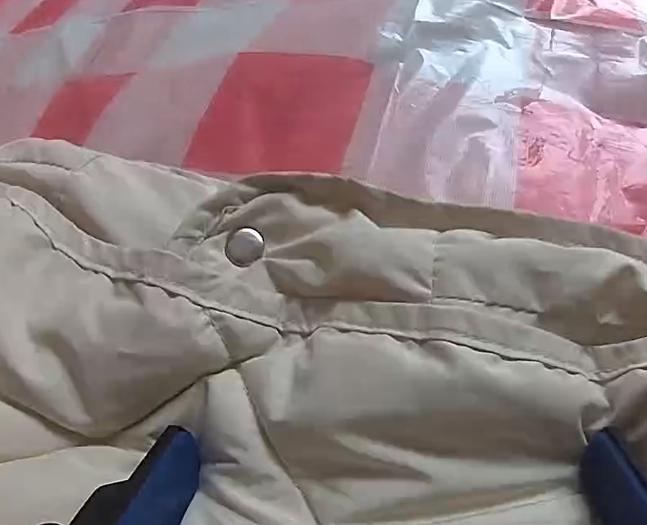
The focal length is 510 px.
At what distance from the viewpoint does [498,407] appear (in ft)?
0.328

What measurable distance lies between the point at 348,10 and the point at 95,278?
0.525 ft

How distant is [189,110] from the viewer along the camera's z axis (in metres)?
0.191

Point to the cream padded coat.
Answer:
(312, 501)

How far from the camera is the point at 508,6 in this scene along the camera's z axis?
0.199 meters

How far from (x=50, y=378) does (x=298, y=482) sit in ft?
0.238

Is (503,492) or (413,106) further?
(413,106)

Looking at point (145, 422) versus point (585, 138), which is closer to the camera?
point (145, 422)

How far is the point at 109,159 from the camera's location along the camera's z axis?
0.159 meters

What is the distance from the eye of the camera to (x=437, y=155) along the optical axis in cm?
15.8

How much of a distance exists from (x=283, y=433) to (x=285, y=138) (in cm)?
10.4

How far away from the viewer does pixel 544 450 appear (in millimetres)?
99

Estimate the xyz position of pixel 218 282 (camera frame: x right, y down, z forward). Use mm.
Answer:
(-26, 5, 126)

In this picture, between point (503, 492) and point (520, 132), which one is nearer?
point (503, 492)

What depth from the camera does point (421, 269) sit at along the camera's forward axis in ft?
0.389

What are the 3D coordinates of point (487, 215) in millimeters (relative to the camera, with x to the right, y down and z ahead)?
(44, -13, 130)

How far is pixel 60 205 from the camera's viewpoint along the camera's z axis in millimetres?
148

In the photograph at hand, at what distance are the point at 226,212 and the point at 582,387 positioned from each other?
104mm
